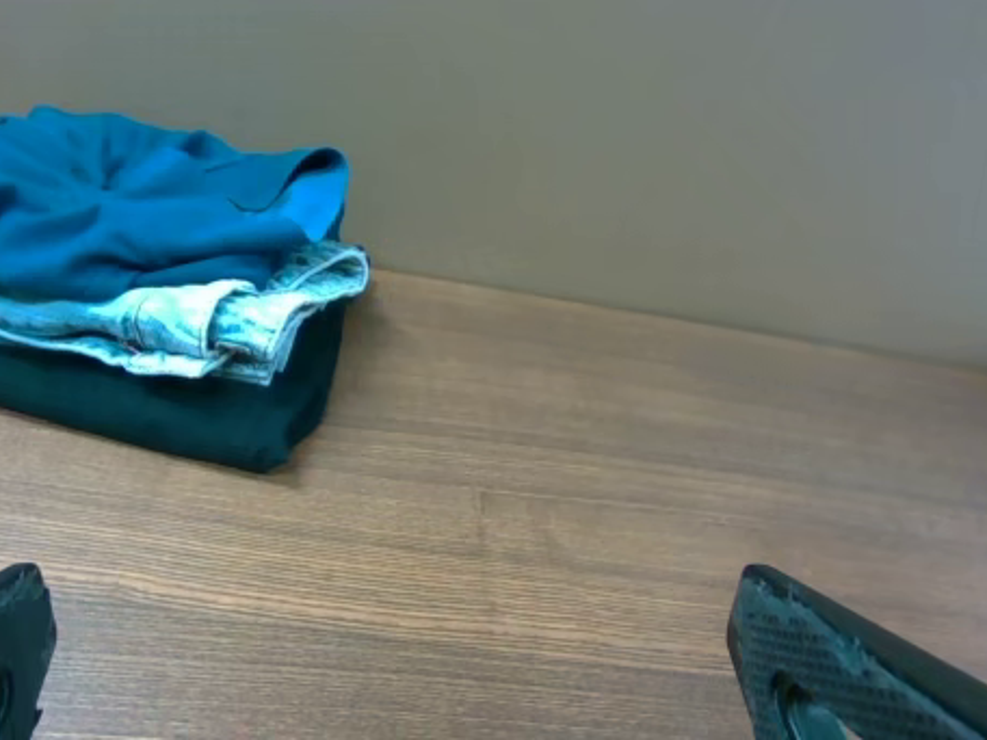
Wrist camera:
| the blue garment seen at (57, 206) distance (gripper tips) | 36 centimetres |
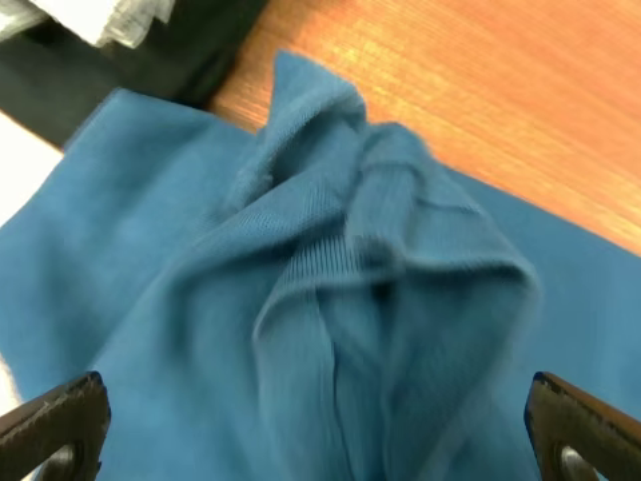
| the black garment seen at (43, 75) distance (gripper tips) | 17 centimetres |
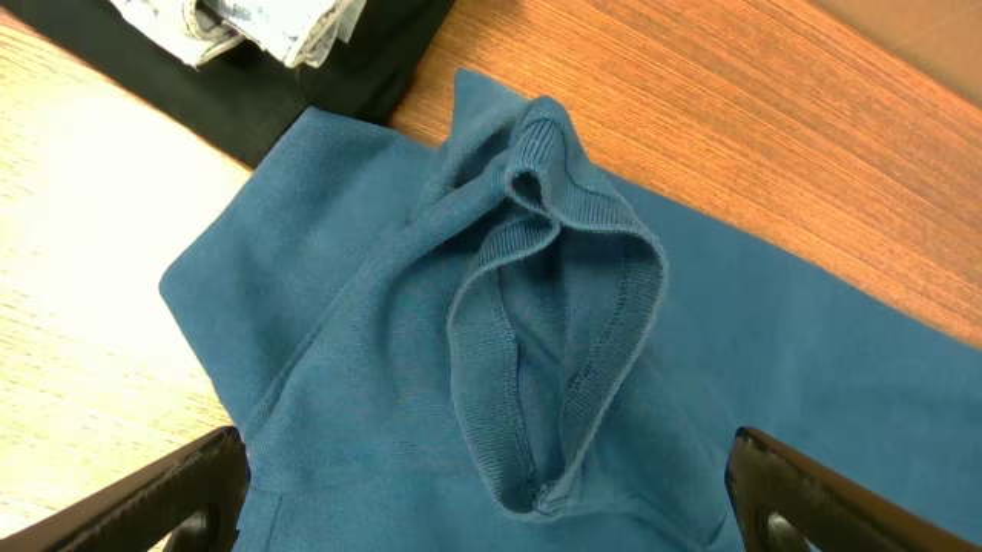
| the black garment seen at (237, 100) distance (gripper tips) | 20 centimetres |
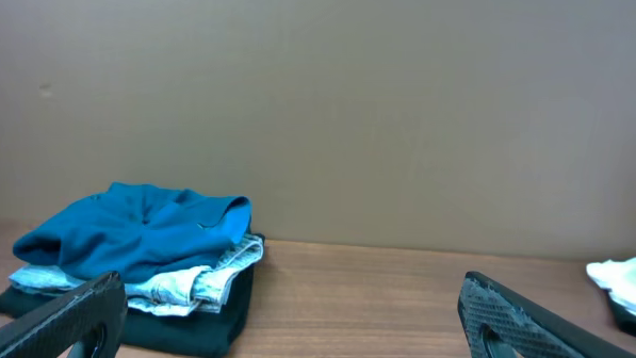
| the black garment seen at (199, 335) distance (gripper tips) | 35 centimetres |
